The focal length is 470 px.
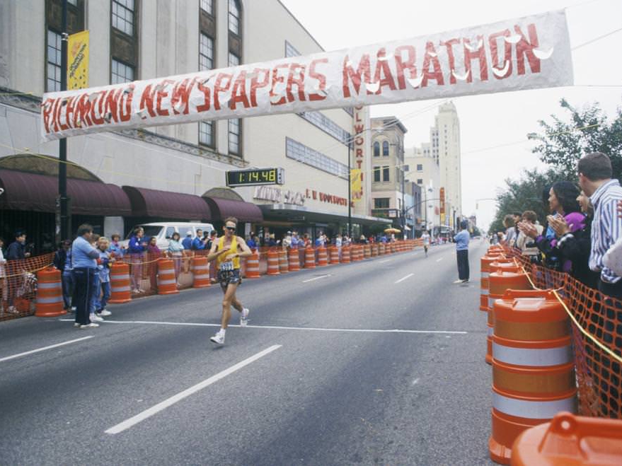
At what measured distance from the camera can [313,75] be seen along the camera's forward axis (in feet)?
27.4

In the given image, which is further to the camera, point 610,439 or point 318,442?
point 318,442

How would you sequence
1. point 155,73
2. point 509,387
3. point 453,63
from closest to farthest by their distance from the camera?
point 509,387 → point 453,63 → point 155,73

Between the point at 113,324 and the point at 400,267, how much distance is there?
15.8 meters

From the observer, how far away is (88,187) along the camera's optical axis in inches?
720

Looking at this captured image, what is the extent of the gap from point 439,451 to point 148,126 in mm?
8661

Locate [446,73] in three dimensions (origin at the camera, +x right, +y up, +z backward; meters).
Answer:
(2.19, 2.58, -7.51)

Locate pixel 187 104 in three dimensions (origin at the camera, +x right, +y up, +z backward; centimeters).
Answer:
(-243, 253, -930)

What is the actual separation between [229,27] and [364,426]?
31.0 metres

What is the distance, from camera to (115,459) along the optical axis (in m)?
3.58

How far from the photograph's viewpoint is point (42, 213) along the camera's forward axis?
18.0 m

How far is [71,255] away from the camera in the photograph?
32.5 ft

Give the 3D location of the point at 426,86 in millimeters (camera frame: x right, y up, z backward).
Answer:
(1903, 2414, -7657)

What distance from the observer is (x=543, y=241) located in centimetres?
498

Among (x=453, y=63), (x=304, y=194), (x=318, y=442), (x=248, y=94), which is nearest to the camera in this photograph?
(x=318, y=442)

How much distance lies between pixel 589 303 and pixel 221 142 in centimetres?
2686

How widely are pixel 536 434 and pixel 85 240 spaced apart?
9.64 m

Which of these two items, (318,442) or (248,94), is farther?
(248,94)

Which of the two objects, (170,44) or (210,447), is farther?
(170,44)

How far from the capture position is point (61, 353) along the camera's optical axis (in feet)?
23.2

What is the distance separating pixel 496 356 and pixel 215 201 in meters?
24.3

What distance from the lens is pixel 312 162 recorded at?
43613 mm

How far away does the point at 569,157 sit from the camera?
19.2 meters
